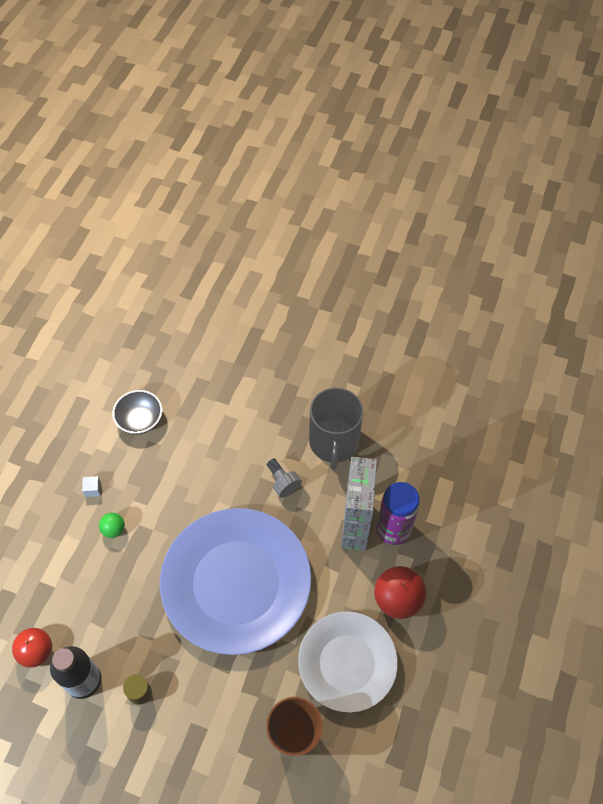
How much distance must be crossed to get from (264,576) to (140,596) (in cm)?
20.5

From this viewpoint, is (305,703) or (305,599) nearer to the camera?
(305,703)

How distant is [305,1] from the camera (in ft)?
7.214

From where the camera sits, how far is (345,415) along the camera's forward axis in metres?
1.581

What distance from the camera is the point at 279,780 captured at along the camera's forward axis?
1302mm

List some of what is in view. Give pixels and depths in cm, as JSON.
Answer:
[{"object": "box", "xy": [359, 503], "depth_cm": 133.5}, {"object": "mug", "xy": [336, 418], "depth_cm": 160.2}]

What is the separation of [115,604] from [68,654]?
182 mm

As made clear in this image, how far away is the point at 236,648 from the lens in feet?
4.517

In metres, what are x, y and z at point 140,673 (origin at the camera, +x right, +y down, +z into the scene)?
(-0.254, 0.427, 1.378)

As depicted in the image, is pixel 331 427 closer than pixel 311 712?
No

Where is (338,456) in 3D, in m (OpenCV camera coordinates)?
(0.066, 0.096, 1.542)

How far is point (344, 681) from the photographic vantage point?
1370 millimetres

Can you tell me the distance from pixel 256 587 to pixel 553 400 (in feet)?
2.137

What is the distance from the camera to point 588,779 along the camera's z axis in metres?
1.305

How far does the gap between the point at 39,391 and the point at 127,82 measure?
844 mm

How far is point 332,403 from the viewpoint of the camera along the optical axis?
1555 millimetres

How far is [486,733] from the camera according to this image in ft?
4.384

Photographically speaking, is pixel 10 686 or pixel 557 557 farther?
pixel 557 557
